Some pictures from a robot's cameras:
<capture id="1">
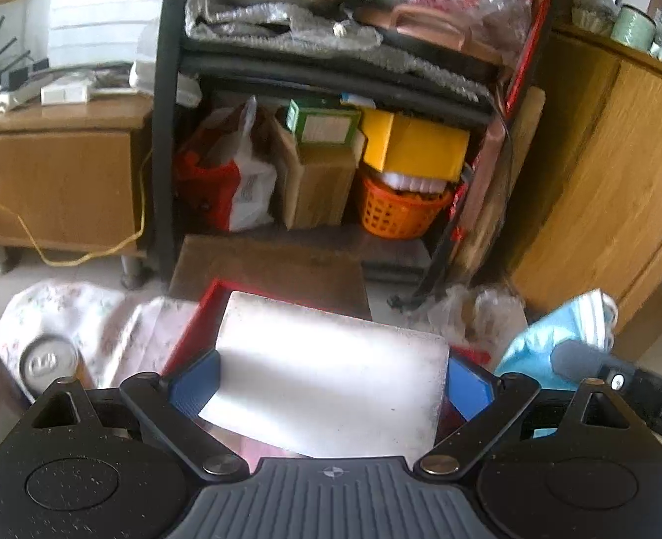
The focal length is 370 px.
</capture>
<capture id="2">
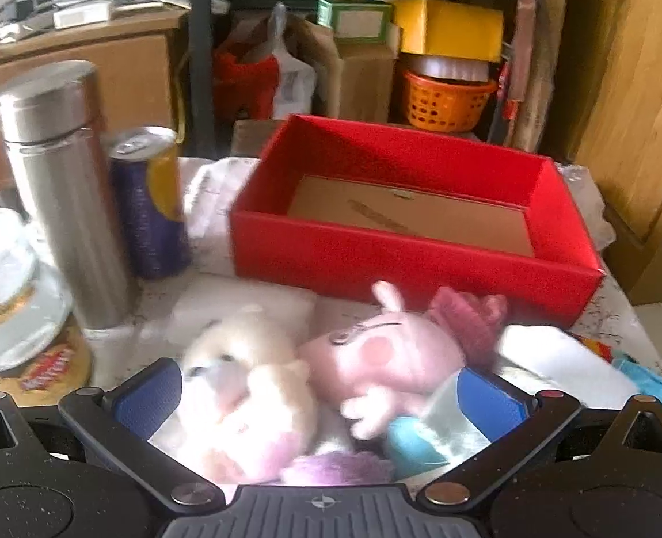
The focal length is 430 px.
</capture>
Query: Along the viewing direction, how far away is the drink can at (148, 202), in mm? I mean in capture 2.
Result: ~277 millimeters
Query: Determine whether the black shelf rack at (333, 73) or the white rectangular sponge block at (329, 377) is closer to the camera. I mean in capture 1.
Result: the white rectangular sponge block
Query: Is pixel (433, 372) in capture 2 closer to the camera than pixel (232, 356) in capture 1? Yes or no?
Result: no
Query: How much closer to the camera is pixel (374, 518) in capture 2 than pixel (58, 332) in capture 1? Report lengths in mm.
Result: 273 millimeters
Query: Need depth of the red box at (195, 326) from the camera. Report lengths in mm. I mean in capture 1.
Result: ~321 millimeters
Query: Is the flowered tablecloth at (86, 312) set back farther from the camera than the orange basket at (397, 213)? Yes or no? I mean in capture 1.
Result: no
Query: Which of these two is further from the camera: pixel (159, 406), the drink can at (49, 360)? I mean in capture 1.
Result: the drink can at (49, 360)
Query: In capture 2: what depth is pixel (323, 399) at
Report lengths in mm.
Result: ~212 millimeters
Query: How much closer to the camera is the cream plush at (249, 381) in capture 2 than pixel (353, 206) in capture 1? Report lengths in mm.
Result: 653 millimeters
